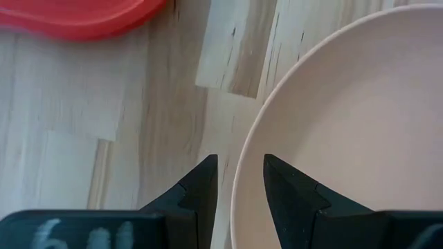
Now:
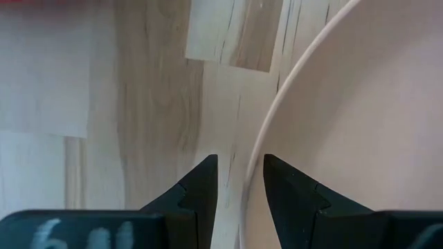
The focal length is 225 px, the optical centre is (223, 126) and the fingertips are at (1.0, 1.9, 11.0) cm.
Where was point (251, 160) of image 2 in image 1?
[238, 165]
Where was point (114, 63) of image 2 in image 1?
[142, 86]
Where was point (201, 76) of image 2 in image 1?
[205, 99]
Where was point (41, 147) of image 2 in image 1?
[78, 147]
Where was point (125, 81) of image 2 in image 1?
[149, 100]
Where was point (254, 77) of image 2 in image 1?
[244, 102]
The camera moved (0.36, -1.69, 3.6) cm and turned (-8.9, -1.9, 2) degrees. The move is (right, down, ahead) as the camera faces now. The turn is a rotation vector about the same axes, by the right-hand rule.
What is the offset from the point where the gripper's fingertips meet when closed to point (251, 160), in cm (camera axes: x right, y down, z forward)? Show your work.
In image 1: (238, 165)
Lens distortion: small
Corrected for the turn = (238, 165) rotated by (8.9, 1.9, -2) degrees = (246, 129)
Shift in y = 129 - 160 = -31 px
Pixels from centre = 129 - 126 = 3 px
Depth = (focal length · move down - pixels from centre · move ahead) / shift = (225 · (-1.69) - 3 · 3.6) / (-31) = (-380.25 - 10.8) / (-31) = -391.05 / (-31) = 12.6 cm
Right of the camera = (x - centre x) · depth / focal length = (251 - 223) · 12.6 / 225 = 1.6 cm
Down from the camera = (y - centre y) · depth / focal length = (160 - 126) · 12.6 / 225 = 1.9 cm
Offset = (right, down, depth) - fingertips = (1.6, 1.9, 12.6) - (1.0, 1.9, 11.0) = (0.6, 0.0, 1.6) cm
Between the fingers? no
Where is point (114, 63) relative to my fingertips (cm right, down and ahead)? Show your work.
In image 1: (142, 86)
Lens distortion: small
Corrected for the turn = (142, 86) rotated by (8.9, 1.9, -2) degrees = (145, 52)
Shift in x = 145 - 114 = 31 px
Pixels from centre = 145 - 223 = -78 px
Depth = (focal length · move right - pixels from centre · move ahead) / shift = (225 · 0.36 - (-78) · 3.6) / 31 = (81 - (-280.8)) / 31 = 361.8 / 31 = 11.7 cm
Right of the camera = (x - centre x) · depth / focal length = (114 - 223) · 11.7 / 225 = -5.7 cm
Down from the camera = (y - centre y) · depth / focal length = (63 - 126) · 11.7 / 225 = -3.3 cm
Offset = (right, down, depth) - fingertips = (-5.7, -3.3, 11.7) - (1.0, 1.9, 11.0) = (-6.7, -5.2, 0.7) cm
Between the fingers? no
